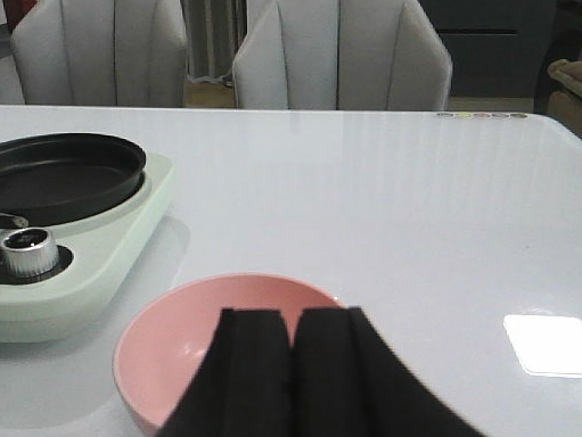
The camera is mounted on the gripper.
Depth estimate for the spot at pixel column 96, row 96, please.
1.61 m
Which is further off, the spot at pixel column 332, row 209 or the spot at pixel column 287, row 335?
the spot at pixel column 332, row 209
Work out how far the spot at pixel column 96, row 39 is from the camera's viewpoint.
1.56 m
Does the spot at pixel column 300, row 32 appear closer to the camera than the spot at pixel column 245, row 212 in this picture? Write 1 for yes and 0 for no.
0
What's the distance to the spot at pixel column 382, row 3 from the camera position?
1.27 m
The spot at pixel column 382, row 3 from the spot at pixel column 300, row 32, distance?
0.20 m
